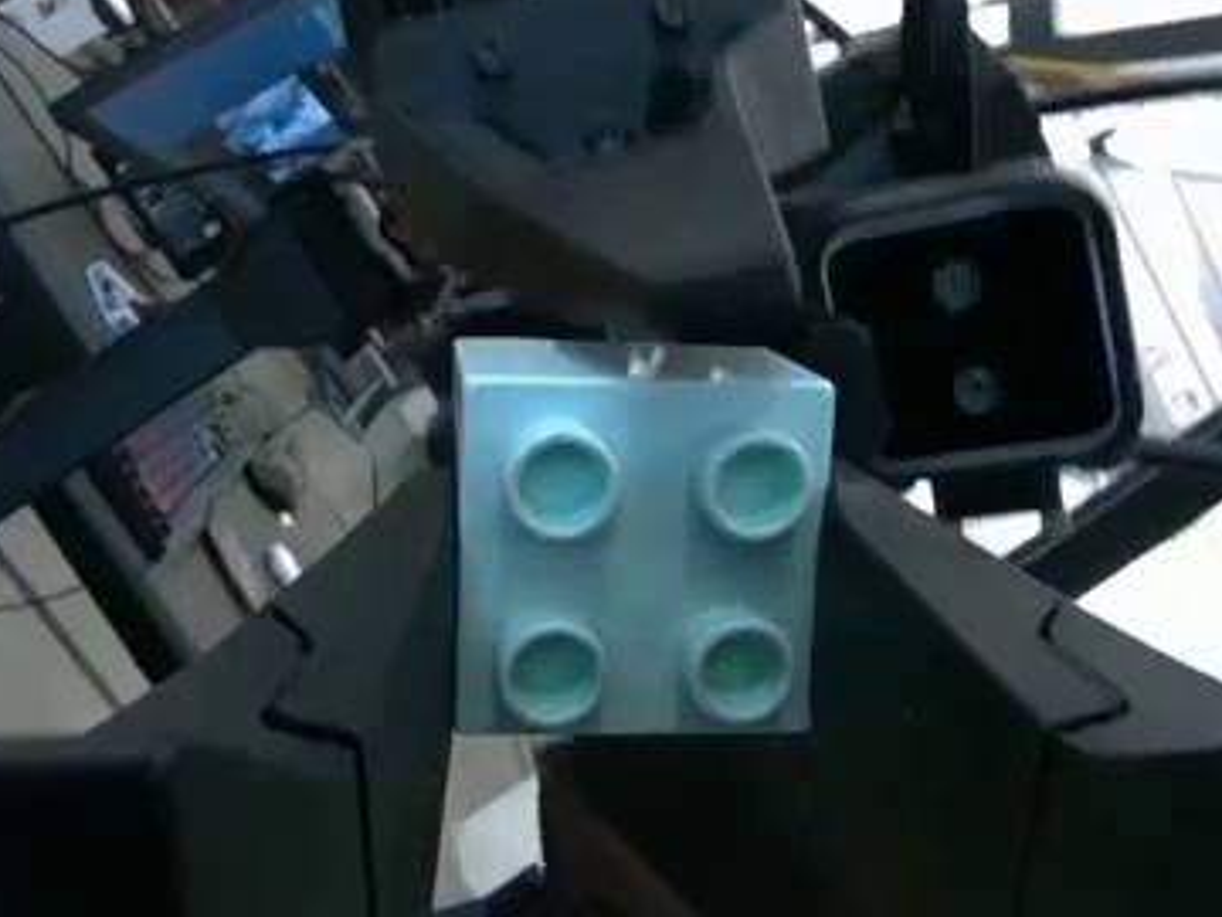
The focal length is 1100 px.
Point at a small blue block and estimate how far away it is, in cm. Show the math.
Location: (643, 446)
Edges: (644, 348), (644, 731)
Size in the image = 731 - 348 = 383 px
Physical size ~ 3.3 cm
Distance = focal length * physical size / size in the image = 1100 * 3.3 / 383 = 9.5 cm
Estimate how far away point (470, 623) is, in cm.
9.3
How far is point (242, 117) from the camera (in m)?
0.933
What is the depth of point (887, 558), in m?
0.082
